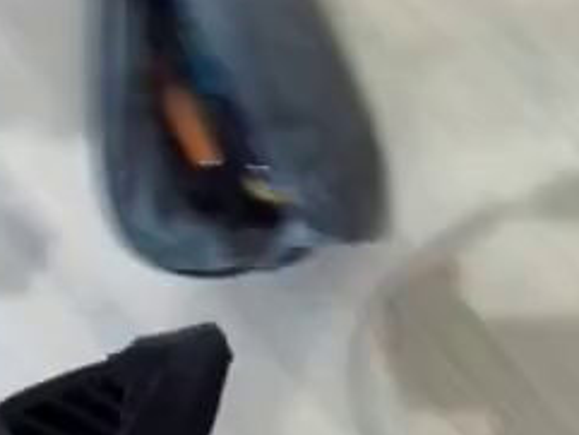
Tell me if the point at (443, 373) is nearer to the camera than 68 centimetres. yep
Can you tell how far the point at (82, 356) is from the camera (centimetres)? ~48.0 centimetres
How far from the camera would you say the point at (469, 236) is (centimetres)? ~41.9 centimetres
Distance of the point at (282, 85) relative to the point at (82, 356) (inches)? ~7.6 inches
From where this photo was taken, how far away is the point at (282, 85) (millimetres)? ~383 millimetres
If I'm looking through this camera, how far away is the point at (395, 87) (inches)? ~16.8 inches
